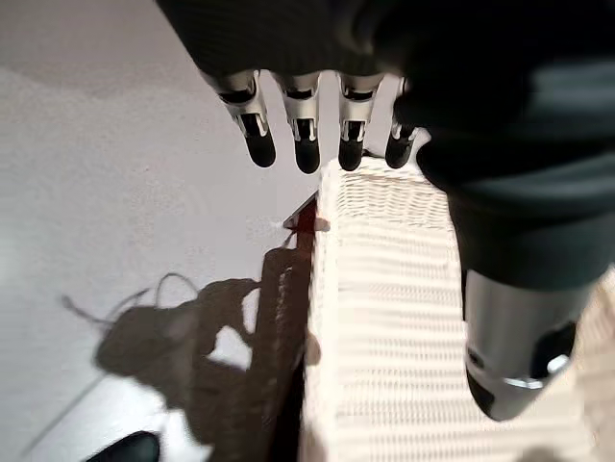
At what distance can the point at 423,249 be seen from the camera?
353 millimetres

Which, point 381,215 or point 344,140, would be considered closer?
point 344,140

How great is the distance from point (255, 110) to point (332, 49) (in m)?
0.08

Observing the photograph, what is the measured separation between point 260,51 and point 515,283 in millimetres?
75

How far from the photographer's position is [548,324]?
0.06 metres

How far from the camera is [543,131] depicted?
0.04 m

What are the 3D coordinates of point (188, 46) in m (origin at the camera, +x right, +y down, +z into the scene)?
(-0.031, -0.050, 0.076)

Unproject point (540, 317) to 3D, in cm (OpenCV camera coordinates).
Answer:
(4.6, 1.4, 6.2)

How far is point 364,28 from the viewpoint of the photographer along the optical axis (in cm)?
5.8

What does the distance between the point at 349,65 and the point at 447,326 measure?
0.31m

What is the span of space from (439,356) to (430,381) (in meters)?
0.03

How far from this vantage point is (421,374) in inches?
11.40

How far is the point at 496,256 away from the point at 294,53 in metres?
0.06

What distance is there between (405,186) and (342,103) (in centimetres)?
19.6

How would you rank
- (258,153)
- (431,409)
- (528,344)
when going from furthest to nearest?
(431,409) > (258,153) > (528,344)

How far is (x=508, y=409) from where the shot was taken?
0.287 ft

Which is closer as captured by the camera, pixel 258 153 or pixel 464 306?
pixel 464 306

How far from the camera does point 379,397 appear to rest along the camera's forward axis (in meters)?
0.27

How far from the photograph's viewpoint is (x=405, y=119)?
6.2 cm

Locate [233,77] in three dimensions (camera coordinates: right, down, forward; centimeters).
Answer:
(-2.7, -5.7, 10.1)

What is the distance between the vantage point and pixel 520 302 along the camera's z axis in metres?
0.06

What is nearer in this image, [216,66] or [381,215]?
[216,66]

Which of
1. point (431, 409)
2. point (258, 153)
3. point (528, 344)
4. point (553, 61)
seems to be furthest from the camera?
point (431, 409)
